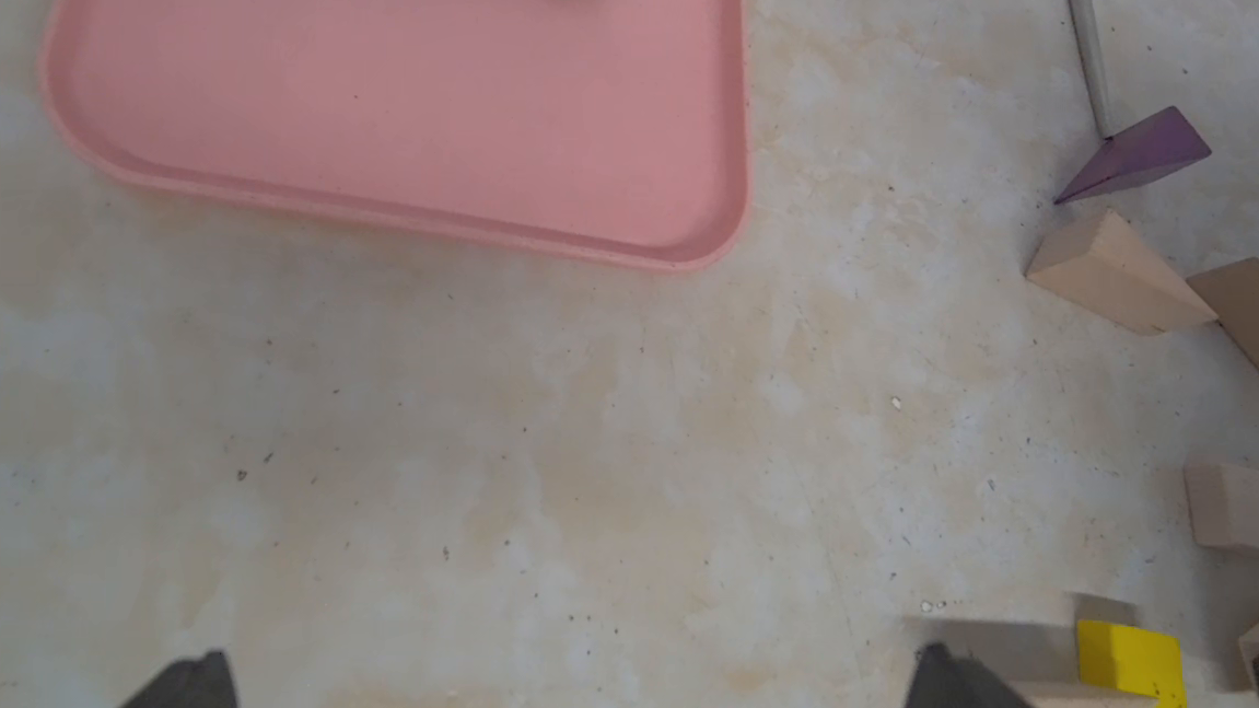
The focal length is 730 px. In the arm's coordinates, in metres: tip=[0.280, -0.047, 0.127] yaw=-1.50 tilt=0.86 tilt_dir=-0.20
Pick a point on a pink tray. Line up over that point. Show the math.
Pink tray: pixel (289, 55)
Where the gripper would land: (409, 596)
Gap right in the picture: about -0.048 m
Gap up in the picture: about 0.149 m
Picture right, in the arm's axes = (cos(yaw), sin(yaw)) = (cos(-1.50), sin(-1.50)) = (0.071, -0.997)
Picture up, in the arm's axes = (-sin(yaw), cos(yaw)) = (0.997, 0.071)
Move = gap right * picture right + gap up * picture up = -0.048 * (0.071, -0.997) + 0.149 * (0.997, 0.071) = (0.145, 0.058) m
Target = tip + move = (0.280, -0.047) + (0.145, 0.058) = (0.425, 0.011) m
Length of the move = sqrt(0.145^2 + 0.058^2) = 0.156 m
Already lined up (within 0.02 m)? 0.156 >= 0.02, so no
